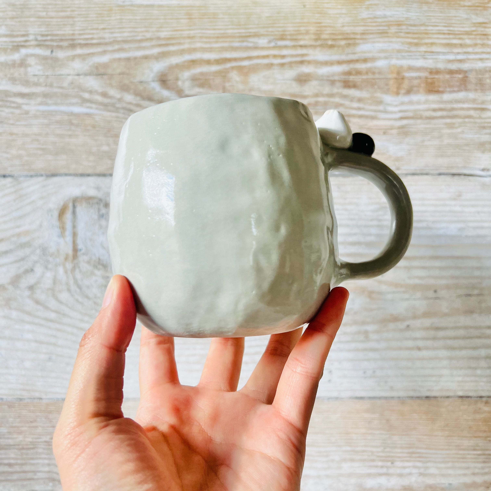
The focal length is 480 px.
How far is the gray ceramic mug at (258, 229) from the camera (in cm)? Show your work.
Edges: (109, 214), (412, 214)
Real size ≈ 10.5 cm
Size in the image = 412 − 109 = 303 px
Depth = focal length × real size ÷ size in the image = 480 × 10.5 ÷ 303 = 16.6 cm
